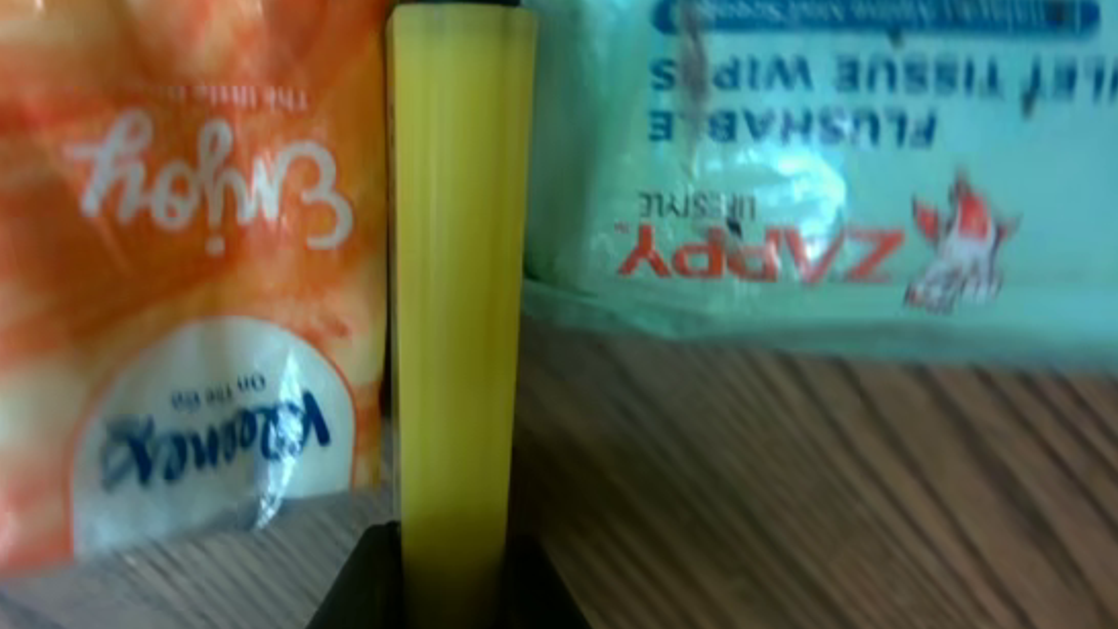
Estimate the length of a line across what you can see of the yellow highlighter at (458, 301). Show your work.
Actual size ≈ 1.3 cm
Edges: (396, 301), (519, 301)
Apparent size = 519 - 396 = 123 px
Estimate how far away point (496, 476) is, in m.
0.075
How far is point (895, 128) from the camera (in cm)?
7.3
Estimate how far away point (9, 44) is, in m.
0.064
